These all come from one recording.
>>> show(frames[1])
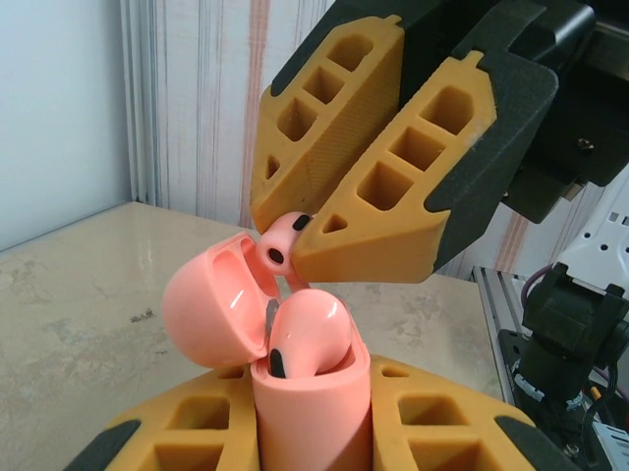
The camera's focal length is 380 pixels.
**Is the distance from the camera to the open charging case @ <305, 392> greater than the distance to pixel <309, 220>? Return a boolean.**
false

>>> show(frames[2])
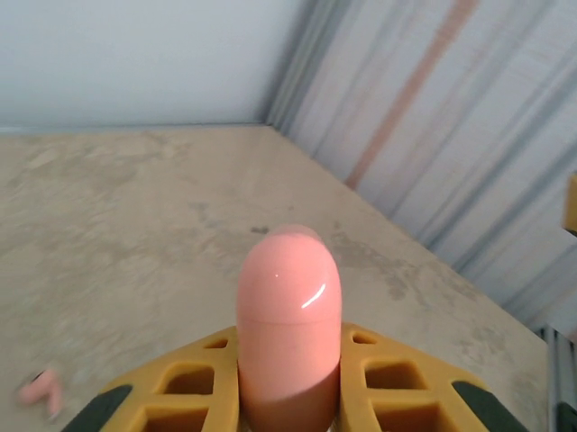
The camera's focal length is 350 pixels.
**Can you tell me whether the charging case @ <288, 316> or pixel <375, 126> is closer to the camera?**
the charging case @ <288, 316>

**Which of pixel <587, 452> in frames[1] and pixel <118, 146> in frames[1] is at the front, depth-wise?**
pixel <587, 452> in frames[1]

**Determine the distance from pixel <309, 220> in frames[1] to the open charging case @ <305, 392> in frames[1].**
0.054 m

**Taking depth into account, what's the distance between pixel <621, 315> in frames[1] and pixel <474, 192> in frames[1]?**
0.377 m

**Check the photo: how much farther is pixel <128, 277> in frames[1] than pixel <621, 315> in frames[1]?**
0.200 m

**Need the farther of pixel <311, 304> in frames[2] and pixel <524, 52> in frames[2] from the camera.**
pixel <524, 52> in frames[2]

